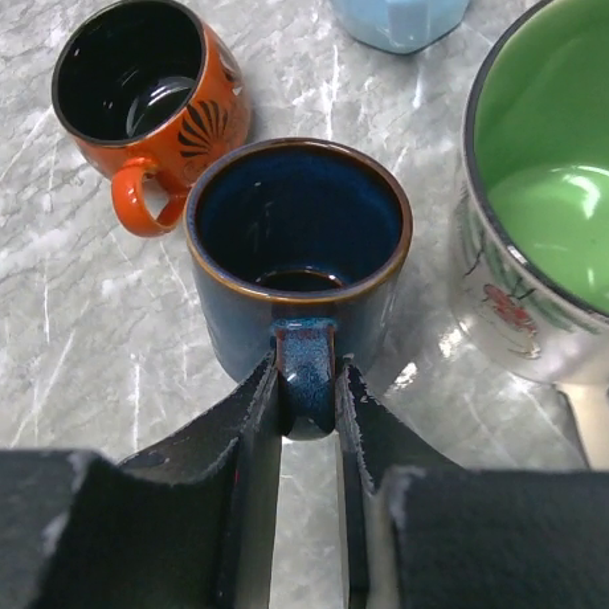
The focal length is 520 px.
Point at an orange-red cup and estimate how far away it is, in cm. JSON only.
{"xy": [151, 99], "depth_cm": 26.3}
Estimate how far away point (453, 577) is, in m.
0.030
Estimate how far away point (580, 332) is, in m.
0.127
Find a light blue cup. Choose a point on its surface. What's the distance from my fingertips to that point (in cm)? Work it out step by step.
Where the fingertips would meet: pixel (312, 369), depth ~ 14.9 cm
Light blue cup: pixel (401, 20), depth ~ 19.0 cm
Ahead = object depth - fingertip depth = 19.0 - 14.9 = 4.1 cm
Right of the fingertips ~ 3.1 cm
Down from the fingertips ~ -12.4 cm
Distance = sqrt(ahead**2 + right**2 + down**2) = sqrt(4.1**2 + 3.1**2 + (-12.4)**2) = 13.4 cm
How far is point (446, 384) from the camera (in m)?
0.224
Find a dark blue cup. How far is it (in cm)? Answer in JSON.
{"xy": [298, 224], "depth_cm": 18.2}
